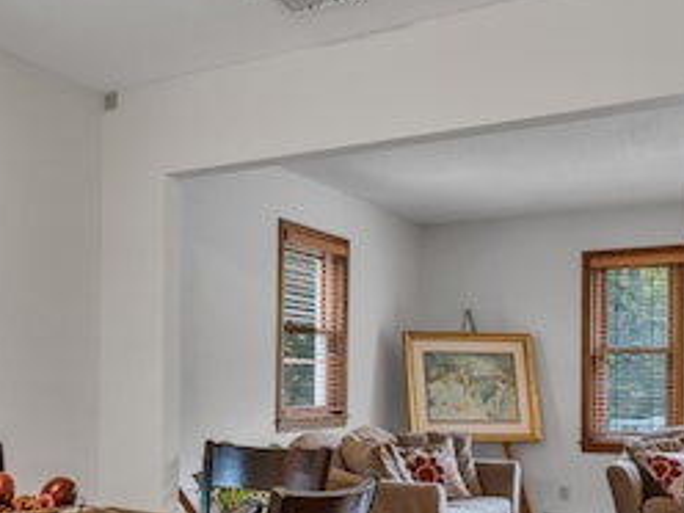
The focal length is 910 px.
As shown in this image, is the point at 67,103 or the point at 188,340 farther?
the point at 188,340

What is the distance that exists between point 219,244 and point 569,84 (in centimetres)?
227

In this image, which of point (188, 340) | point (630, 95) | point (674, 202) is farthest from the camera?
point (674, 202)

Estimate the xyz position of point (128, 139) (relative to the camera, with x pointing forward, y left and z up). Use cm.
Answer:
(400, 94, 52)

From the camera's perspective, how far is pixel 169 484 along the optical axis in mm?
3745

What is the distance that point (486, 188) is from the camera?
6611 mm

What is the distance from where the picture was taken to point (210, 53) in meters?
3.67

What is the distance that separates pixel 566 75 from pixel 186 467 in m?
2.70

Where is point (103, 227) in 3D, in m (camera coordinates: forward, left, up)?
(3.98, 1.06, 0.13)

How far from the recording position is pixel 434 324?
7935mm

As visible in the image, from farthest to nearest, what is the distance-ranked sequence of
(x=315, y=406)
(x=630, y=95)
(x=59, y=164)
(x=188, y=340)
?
(x=315, y=406) > (x=188, y=340) > (x=59, y=164) > (x=630, y=95)

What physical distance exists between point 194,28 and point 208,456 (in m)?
1.61

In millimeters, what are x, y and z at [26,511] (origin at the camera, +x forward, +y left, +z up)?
(1668, 615, -499)

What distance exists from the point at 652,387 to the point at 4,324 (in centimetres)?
538

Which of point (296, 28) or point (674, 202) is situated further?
point (674, 202)

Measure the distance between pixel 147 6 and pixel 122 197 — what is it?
101 centimetres

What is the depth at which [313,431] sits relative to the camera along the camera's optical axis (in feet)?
19.1

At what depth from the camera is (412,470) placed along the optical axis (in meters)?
5.67

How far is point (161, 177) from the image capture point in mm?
3889

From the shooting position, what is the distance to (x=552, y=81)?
3.26 m

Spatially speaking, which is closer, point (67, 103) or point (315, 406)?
point (67, 103)

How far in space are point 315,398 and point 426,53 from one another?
313 cm

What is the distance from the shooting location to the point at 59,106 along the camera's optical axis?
3819 millimetres
